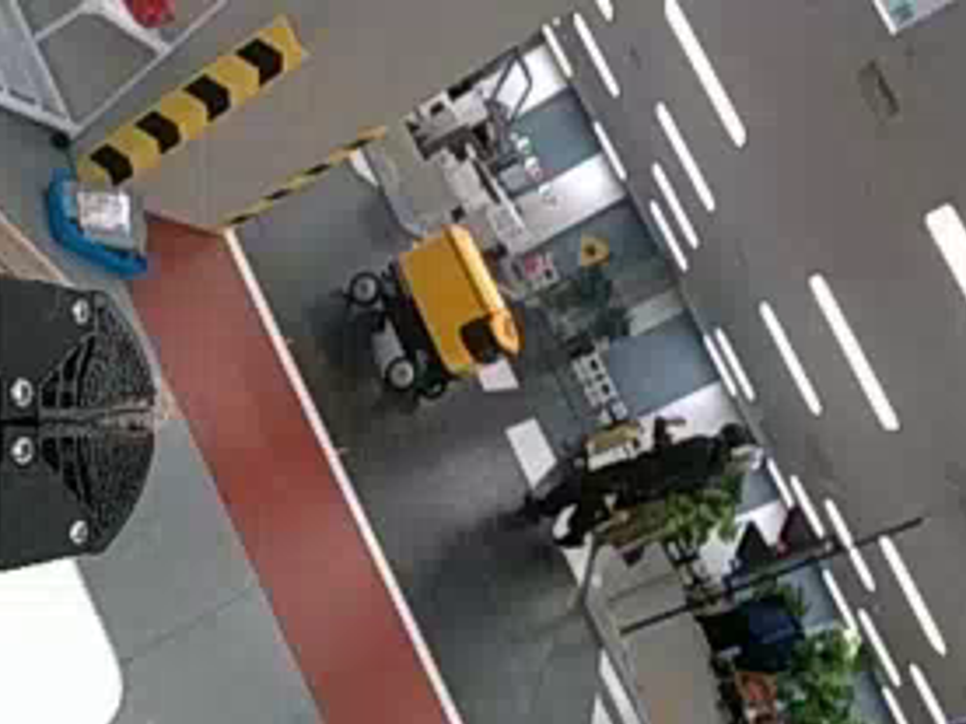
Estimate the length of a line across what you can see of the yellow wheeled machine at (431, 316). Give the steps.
True span ~ 74.8 cm
Endpoints: (400, 256), (463, 377)
Span in the image = sqrt((463 - 400)**2 + (377 - 256)**2) = 136 px
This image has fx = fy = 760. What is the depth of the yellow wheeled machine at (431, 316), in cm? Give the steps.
Distance = focal length * true span / span in the image = 760 * 74.8 / 136 = 418.0 cm
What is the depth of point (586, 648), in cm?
574.1
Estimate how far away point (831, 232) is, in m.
4.99
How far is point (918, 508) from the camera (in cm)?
610.7
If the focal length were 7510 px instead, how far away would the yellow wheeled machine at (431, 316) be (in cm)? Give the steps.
Distance = focal length * true span / span in the image = 7510 * 74.8 / 136 = 4130.5 cm
